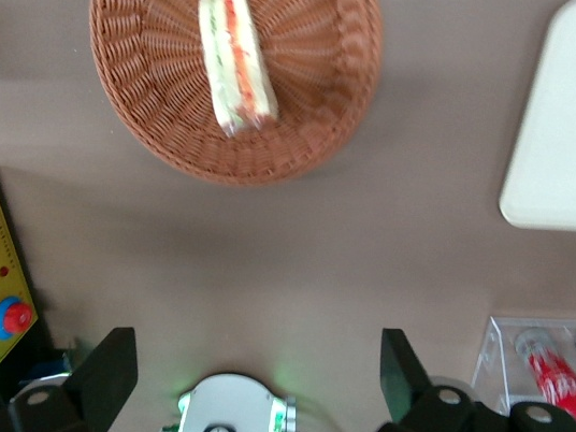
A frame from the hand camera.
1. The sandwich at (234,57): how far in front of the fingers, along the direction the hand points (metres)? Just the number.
0.248
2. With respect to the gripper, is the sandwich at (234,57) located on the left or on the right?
left
